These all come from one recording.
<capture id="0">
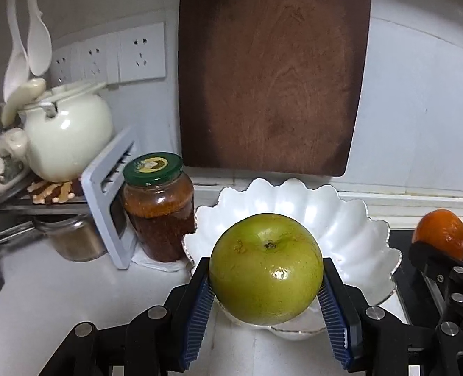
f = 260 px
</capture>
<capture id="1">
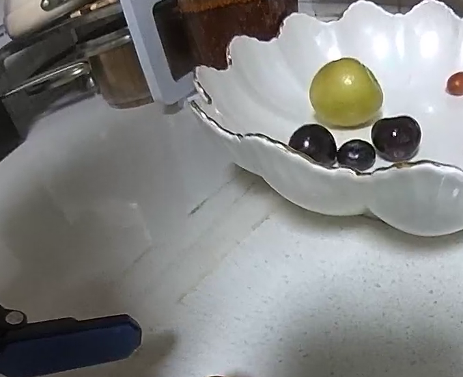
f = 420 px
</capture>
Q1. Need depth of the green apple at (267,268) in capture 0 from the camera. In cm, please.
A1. 8.6 centimetres

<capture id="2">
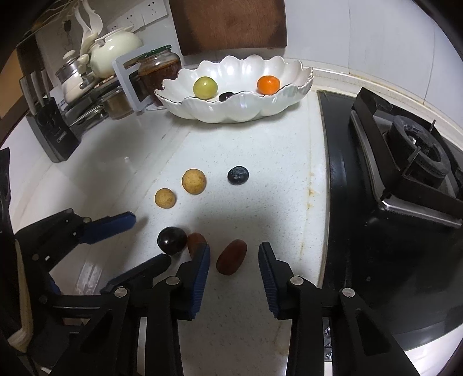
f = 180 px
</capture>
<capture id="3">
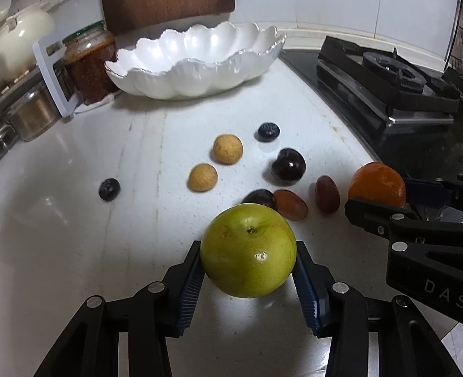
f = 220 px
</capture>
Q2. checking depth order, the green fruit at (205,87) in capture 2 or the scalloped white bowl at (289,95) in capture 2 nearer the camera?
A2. the scalloped white bowl

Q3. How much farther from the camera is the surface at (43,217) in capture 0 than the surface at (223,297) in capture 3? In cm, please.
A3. 18.6 centimetres

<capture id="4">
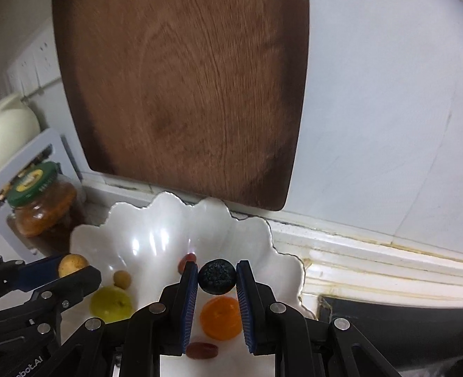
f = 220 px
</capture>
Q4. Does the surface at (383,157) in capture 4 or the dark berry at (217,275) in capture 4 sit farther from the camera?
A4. the surface at (383,157) in capture 4

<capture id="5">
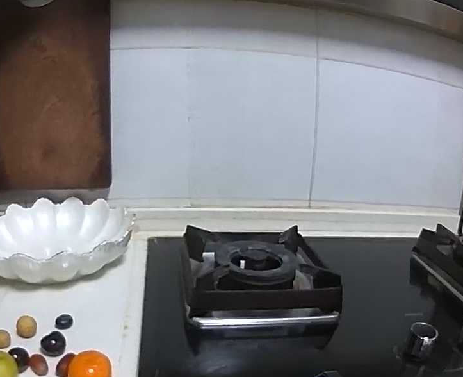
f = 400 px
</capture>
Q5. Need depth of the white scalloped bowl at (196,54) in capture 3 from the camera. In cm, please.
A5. 37.8 centimetres

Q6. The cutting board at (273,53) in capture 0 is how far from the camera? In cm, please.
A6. 31.8 centimetres

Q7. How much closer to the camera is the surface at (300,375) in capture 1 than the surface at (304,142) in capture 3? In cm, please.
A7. 5.5 centimetres

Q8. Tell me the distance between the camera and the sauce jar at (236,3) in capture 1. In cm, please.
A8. 31.8 centimetres

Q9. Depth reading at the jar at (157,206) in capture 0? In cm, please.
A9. 31.7 centimetres

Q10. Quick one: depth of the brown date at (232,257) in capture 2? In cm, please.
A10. 13.3 centimetres

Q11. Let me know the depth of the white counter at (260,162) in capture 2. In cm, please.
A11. 20.5 centimetres

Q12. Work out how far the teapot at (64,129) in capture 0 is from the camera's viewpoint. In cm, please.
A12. 28.8 centimetres

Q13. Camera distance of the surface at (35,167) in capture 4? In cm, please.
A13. 19.4 centimetres

